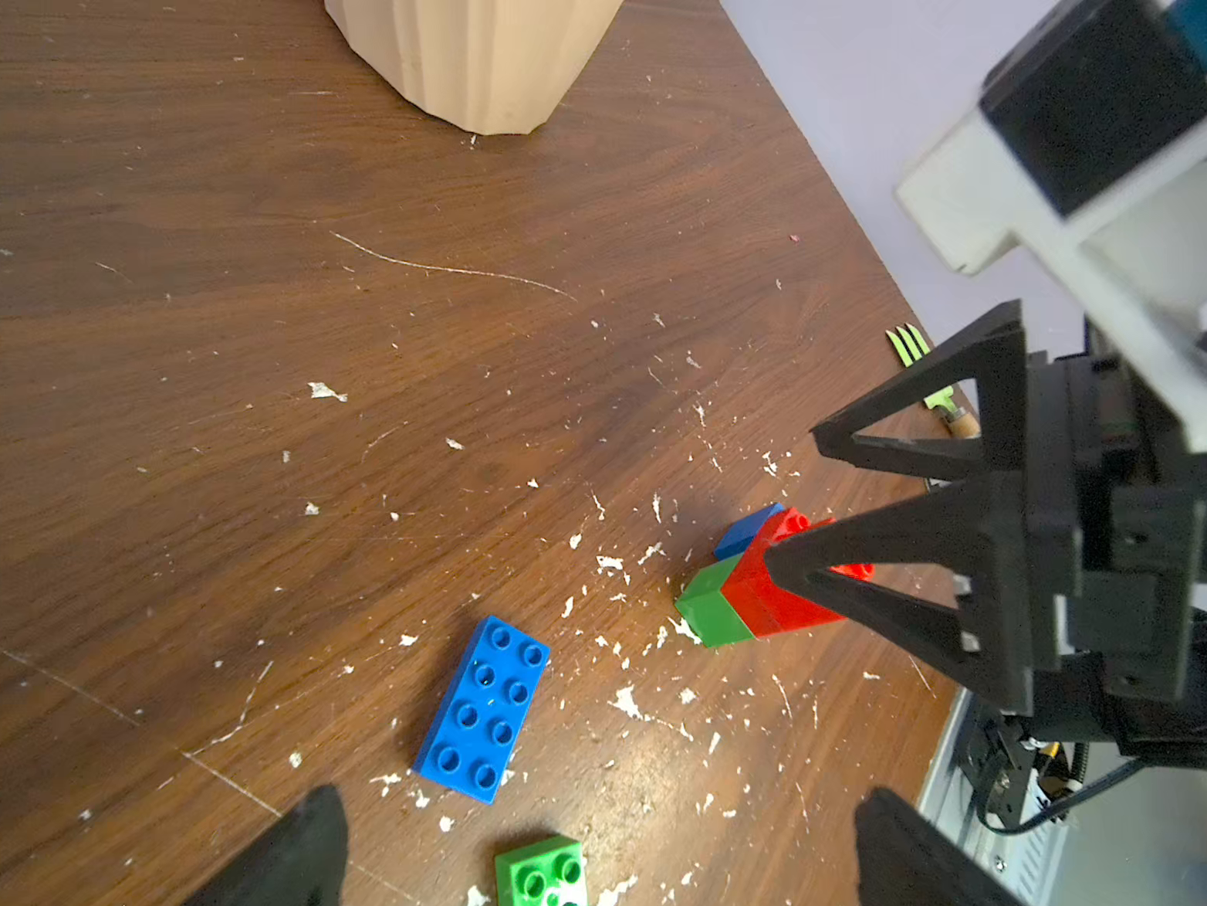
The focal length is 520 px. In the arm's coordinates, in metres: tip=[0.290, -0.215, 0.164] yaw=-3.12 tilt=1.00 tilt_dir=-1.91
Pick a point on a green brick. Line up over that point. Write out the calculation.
Green brick: at (541, 873)
Going straight down, the gripper lands at: (432, 771)
Error right in the image ≈ 0.045 m
Error up in the image ≈ -0.034 m
Image right, in the arm's axes = (cos(yaw), sin(yaw)) = (cos(-3.12), sin(-3.12)) = (-1.000, -0.022)
Image up, in the arm's axes = (-sin(yaw), cos(yaw)) = (0.022, -1.000)
Move = error right × image right + error up × image up = 0.045 × (-1.000, -0.022) + (-0.034) × (0.022, -1.000) = (-0.046, 0.033) m
New position = tip + move = (0.290, -0.215) + (-0.046, 0.033) = (0.244, -0.182) m
Distance to move = √((-0.046)² + 0.033²) = 0.057 m
Lined up before moving (within 0.02 m)? 0.057 ≥ 0.02, so no
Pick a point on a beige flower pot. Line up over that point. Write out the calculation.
Beige flower pot: at (484, 62)
Going straight down, the gripper lands at: (432, 771)
Error right in the image ≈ -0.025 m, after correcting for the viewing angle (in raw pixels, the point is right of the landing spot)
Error up in the image ≈ 0.329 m
Image right, in the arm's axes = (cos(yaw), sin(yaw)) = (cos(-3.12), sin(-3.12)) = (-1.000, -0.022)
Image up, in the arm's axes = (-sin(yaw), cos(yaw)) = (0.022, -1.000)
Move = error right × image right + error up × image up = -0.025 × (-1.000, -0.022) + 0.329 × (0.022, -1.000) = (0.032, -0.328) m
New position = tip + move = (0.290, -0.215) + (0.032, -0.328) = (0.322, -0.543) m
Distance to move = √(0.032² + (-0.328)²) = 0.330 m
Lined up before moving (within 0.02 m)? 0.330 ≥ 0.02, so no
